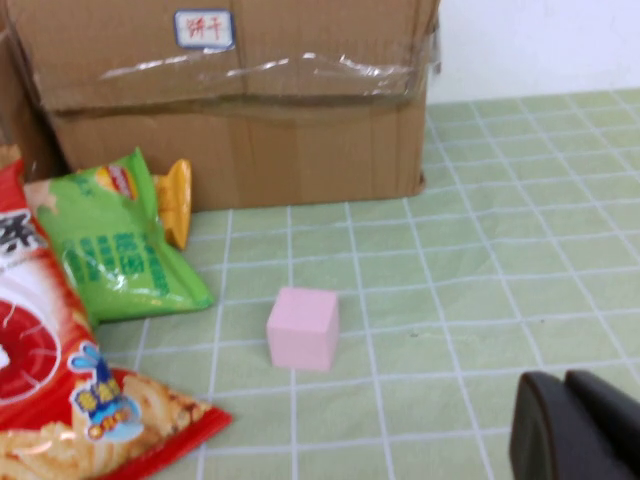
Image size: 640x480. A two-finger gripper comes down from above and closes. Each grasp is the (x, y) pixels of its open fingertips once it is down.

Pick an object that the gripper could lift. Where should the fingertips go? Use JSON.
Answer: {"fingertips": [[259, 334], [352, 346]]}

